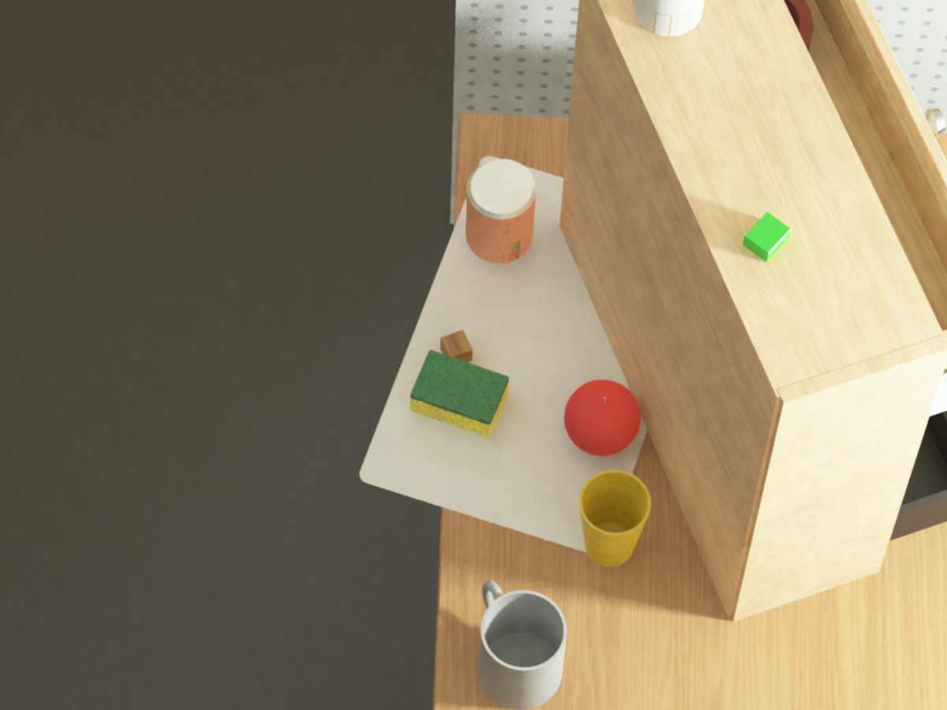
Question: Distance from the cup at (613,515) to the surface at (55,506)? Reply in plain English.
Answer: My estimate is 3.5 ft.

Question: Give an estimate of the distance between the block at (457,346) and the surface at (825,587). Reply in plain English.
Answer: Around 1.5 ft.

Question: Say the depth of the cup at (613,515). Reply in plain English.
Answer: That's 11.8 ft.

Question: Is the surface at (55,506) further back in the scene than the can at (500,211)? Reply YES or NO.
Answer: YES

Question: What's the depth to the block at (457,346)? Reply in plain English.
Answer: Its depth is about 12.1 ft.

